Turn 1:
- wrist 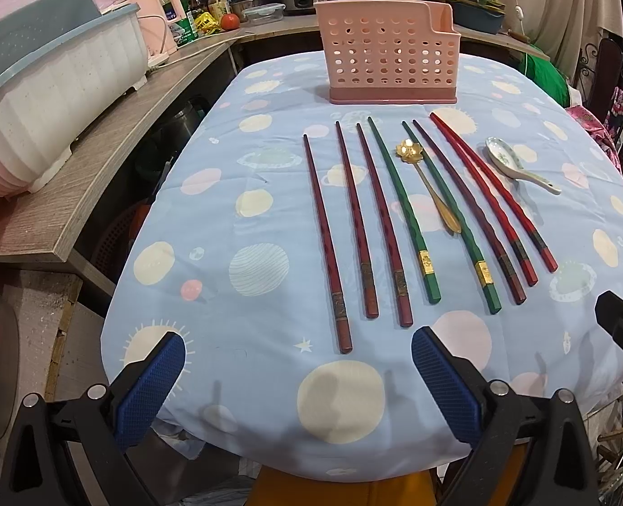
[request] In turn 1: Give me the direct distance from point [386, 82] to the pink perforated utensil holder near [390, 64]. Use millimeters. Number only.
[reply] 26
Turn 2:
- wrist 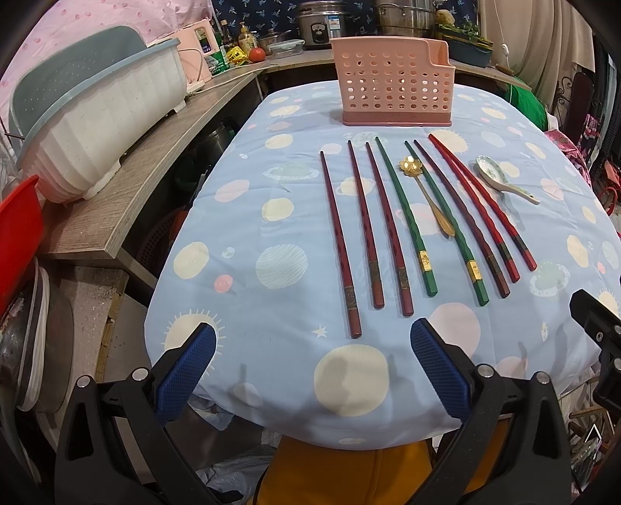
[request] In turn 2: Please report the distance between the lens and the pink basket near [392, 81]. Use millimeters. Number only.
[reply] 265
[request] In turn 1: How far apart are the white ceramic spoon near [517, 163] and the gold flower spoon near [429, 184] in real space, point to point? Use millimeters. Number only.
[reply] 121
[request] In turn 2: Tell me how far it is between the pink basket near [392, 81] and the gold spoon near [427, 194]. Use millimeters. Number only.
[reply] 187
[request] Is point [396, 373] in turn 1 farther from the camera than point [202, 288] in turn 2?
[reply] no
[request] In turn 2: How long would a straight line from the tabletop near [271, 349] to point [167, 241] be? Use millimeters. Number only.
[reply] 542
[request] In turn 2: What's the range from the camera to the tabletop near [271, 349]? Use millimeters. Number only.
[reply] 167
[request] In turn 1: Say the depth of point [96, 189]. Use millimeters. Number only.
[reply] 215
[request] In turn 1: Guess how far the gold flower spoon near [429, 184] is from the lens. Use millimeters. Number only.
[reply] 235
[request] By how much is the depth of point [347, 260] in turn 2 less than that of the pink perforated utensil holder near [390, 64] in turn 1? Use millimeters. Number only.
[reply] 83
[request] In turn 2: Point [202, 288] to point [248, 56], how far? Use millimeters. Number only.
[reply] 1070
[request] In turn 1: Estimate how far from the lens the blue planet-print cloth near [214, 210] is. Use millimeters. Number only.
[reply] 251
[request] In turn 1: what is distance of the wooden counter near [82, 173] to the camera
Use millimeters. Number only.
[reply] 231
